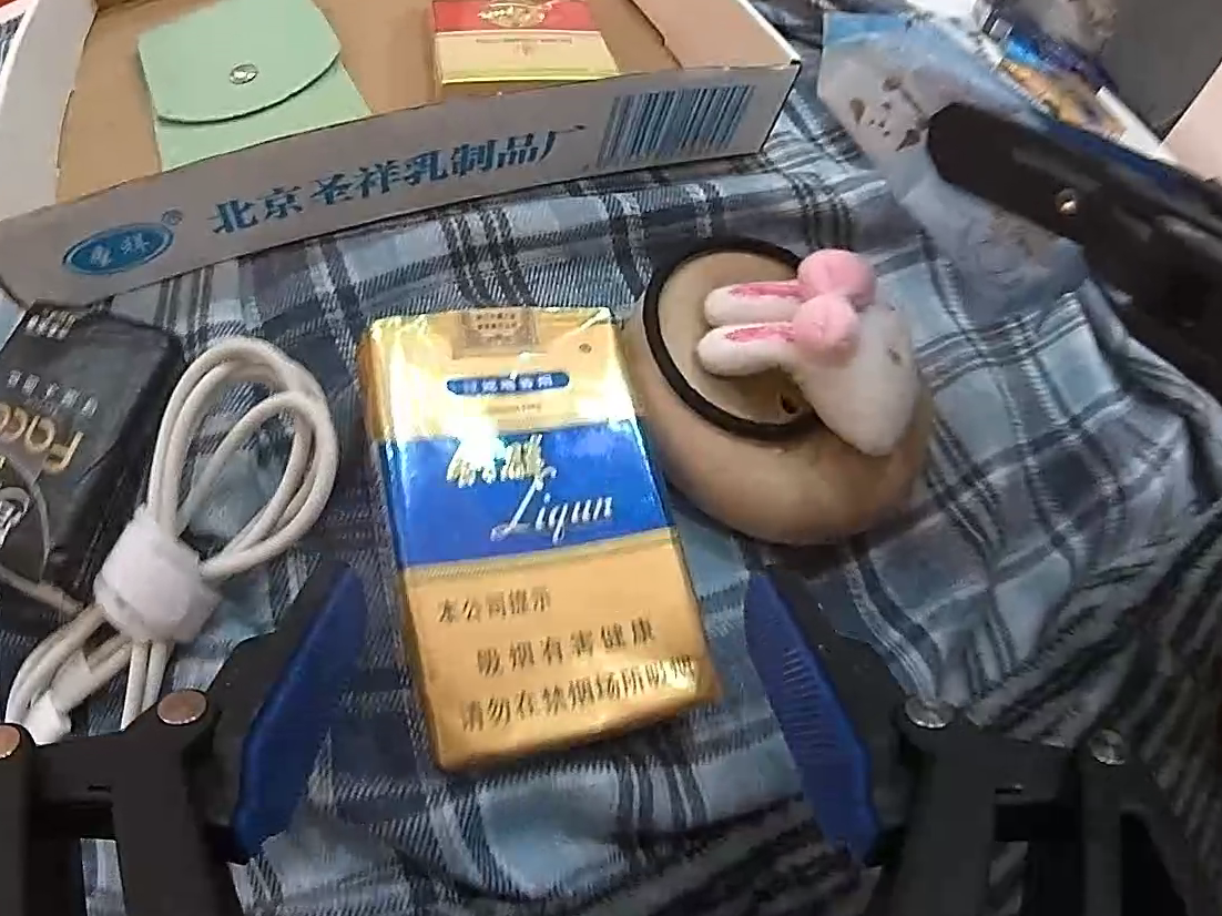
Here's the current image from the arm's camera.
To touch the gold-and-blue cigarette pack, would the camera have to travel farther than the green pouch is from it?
No
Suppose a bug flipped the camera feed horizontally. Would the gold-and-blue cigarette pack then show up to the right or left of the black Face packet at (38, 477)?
Left
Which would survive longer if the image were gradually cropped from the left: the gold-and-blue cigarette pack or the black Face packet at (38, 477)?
The gold-and-blue cigarette pack
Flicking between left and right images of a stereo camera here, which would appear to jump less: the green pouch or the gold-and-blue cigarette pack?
The green pouch
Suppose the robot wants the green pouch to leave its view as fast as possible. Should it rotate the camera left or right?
Right
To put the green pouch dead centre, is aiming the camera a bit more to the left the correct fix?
Yes
